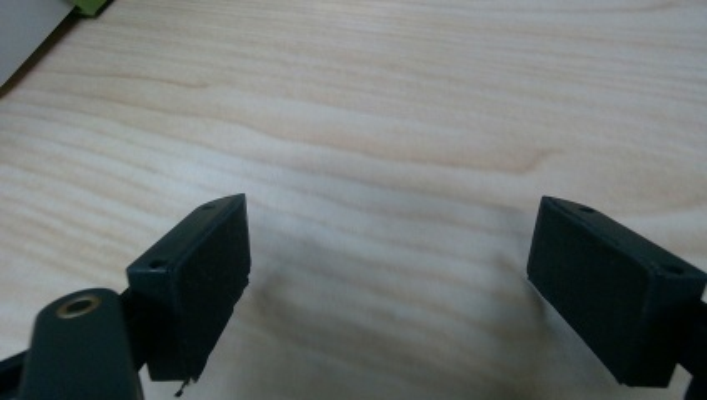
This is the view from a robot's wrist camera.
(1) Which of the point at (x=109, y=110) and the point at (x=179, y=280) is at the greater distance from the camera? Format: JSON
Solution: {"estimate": "point at (x=109, y=110)"}
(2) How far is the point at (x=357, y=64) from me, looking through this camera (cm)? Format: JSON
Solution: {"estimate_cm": 15.1}
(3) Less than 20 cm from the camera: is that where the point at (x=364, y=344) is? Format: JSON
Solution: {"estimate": true}
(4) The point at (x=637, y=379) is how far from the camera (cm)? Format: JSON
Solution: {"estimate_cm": 6.4}
